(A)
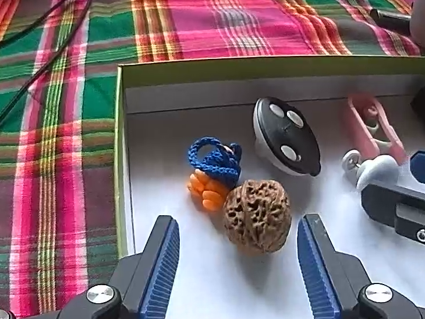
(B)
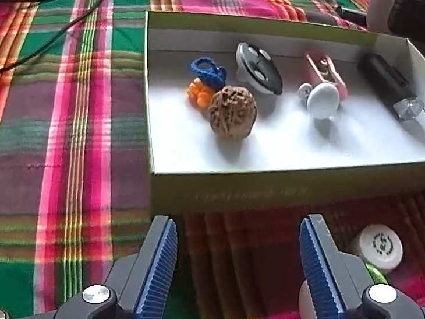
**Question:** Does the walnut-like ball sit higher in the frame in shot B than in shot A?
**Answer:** yes

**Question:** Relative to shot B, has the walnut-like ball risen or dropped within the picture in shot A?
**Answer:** dropped

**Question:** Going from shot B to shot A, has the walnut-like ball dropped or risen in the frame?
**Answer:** dropped

